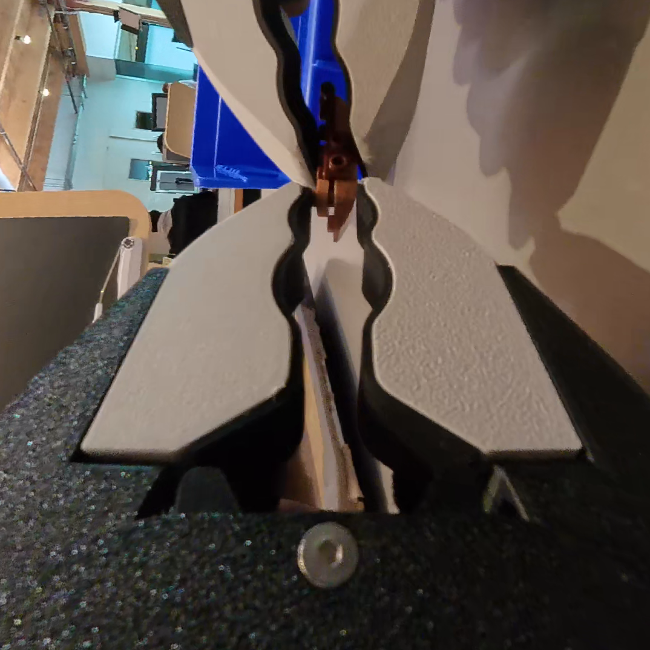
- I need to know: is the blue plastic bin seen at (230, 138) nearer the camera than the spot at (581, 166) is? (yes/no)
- no
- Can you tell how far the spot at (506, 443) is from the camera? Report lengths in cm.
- I'd estimate 7 cm.
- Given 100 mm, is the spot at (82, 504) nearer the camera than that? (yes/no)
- yes
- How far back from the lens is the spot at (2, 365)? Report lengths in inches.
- About 21 in.
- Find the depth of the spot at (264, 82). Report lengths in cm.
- It's about 12 cm away.
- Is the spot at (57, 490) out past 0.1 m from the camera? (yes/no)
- no
